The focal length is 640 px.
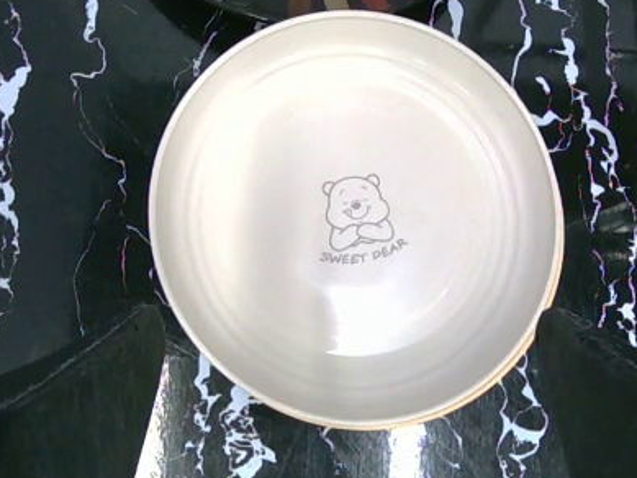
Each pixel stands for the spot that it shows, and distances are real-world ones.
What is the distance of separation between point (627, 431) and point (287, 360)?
0.704 ft

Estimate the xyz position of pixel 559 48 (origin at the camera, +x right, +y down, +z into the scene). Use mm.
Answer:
(140, -111, 363)

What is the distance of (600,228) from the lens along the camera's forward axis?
34.7cm

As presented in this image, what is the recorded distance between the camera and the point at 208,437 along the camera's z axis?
0.32 meters

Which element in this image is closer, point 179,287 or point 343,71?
point 179,287

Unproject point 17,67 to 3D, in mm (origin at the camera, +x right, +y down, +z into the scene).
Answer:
(-154, -88, 338)

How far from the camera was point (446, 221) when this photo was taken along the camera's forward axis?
1.066 feet

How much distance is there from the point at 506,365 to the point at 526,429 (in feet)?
0.17

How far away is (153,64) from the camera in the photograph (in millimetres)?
344

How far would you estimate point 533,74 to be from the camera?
1.178ft

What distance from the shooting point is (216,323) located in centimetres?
29.7

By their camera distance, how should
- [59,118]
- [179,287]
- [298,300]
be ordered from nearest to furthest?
[179,287], [298,300], [59,118]

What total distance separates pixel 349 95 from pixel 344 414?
157mm

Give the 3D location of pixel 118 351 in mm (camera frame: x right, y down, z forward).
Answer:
(-38, 22, 126)

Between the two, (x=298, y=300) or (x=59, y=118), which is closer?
(x=298, y=300)

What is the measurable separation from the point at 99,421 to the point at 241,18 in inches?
11.05

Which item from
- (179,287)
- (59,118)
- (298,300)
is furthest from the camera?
(59,118)

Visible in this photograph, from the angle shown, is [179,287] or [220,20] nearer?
[179,287]

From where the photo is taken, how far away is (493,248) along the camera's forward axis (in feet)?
1.06

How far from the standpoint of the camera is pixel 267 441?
1.038ft

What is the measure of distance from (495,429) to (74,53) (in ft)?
0.96

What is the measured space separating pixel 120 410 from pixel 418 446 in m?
0.23

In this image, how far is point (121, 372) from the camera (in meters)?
0.13
